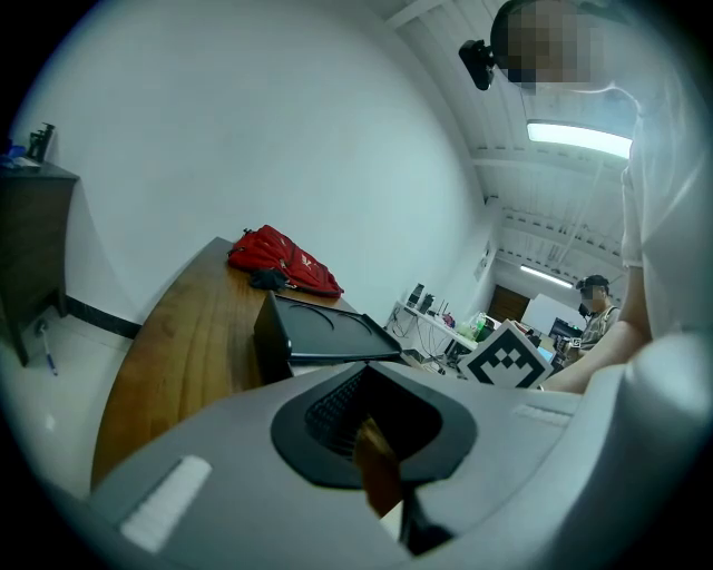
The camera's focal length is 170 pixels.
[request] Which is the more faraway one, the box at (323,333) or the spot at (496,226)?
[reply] spot at (496,226)
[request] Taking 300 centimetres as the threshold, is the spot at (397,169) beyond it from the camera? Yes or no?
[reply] No
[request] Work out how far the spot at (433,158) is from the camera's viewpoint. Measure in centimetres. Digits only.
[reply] 123.3
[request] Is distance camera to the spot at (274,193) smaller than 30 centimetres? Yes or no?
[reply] No
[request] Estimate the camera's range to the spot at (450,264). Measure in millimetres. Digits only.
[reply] 2148
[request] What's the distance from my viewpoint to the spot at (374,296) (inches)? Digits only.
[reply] 57.9
